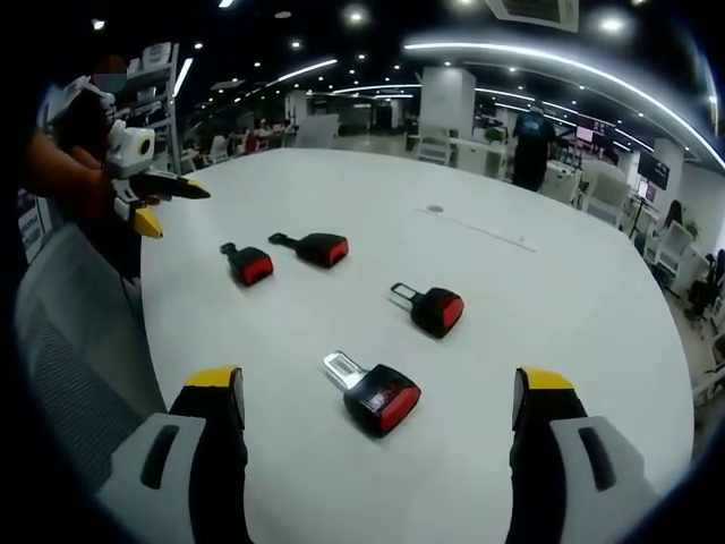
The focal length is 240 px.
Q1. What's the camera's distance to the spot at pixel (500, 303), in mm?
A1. About 291 mm from the camera.

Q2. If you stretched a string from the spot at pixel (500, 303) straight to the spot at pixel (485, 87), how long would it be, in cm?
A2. 592.7 cm or so.

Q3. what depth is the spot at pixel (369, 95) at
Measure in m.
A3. About 4.887 m.

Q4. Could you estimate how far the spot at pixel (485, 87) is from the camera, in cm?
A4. 380.2 cm, roughly.

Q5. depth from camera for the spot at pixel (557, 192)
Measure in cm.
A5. Close to 238.4 cm.

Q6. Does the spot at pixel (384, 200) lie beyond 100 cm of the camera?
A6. nope

